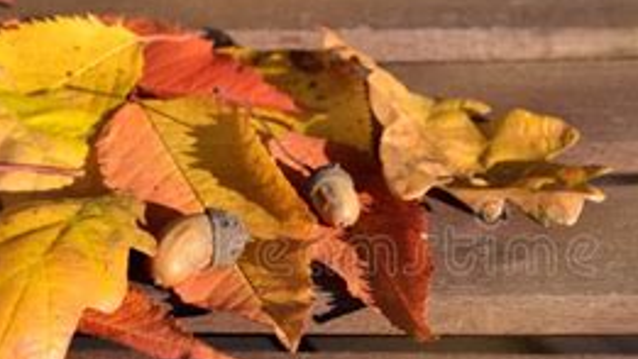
Report the depth value at the leaf with serrated edge at (473, 150).
Answer: About 61.8 cm.
Report the depth value at the red leaf at (375, 233).
Answer: About 57.9 cm.
Report the depth value at the acorn at (196, 245).
Answer: About 55.1 cm.
Tell me how wide the acorn at (196, 245) is.
Answer: About 1.4 cm.
What is the longest measurement of the leaf with serrated edge at (473, 150)?
Answer: About 8.7 cm.
If you measured the acorn at (196, 245) with a tape, what would you get along its longest side?
Answer: About 2.5 cm.
